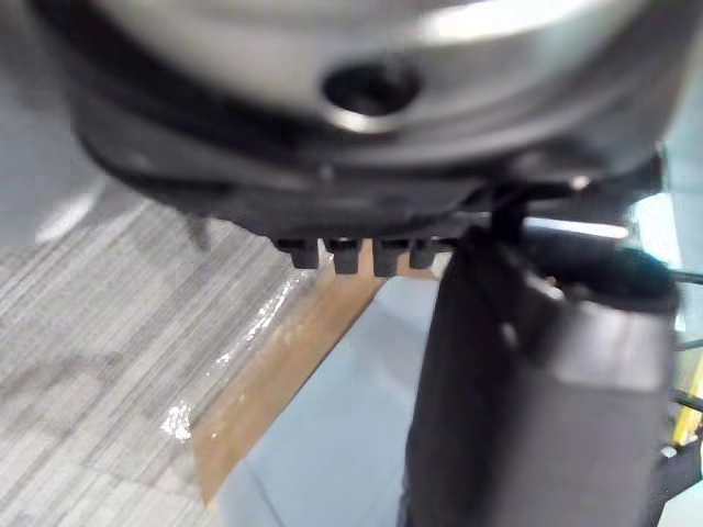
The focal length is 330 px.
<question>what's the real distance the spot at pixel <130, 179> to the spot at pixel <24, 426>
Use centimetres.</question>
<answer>approximately 77 centimetres</answer>
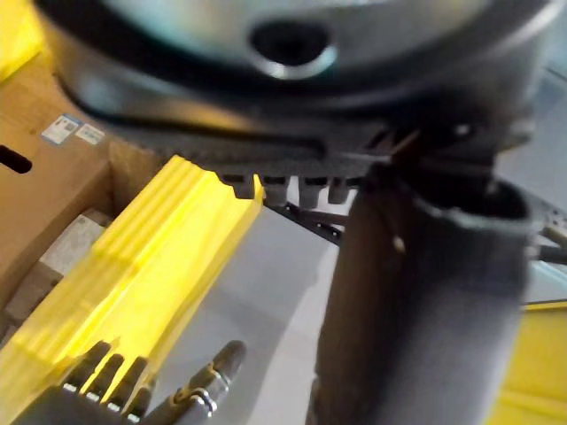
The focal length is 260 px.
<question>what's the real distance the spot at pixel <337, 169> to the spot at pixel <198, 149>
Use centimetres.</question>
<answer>approximately 3 centimetres</answer>
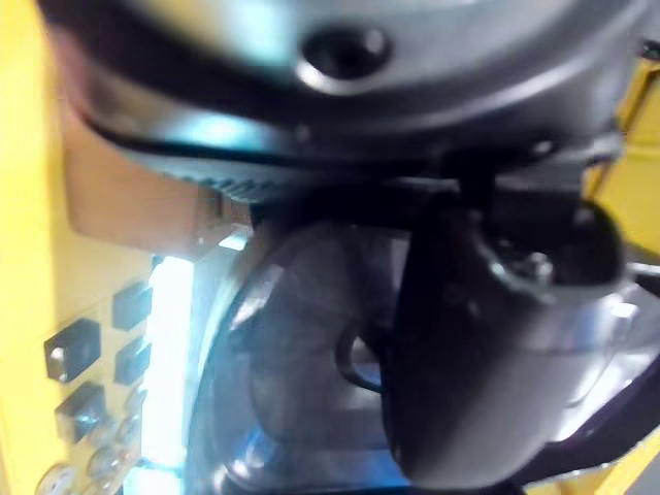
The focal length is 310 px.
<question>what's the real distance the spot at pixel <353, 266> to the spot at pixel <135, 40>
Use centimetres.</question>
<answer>approximately 6 centimetres</answer>
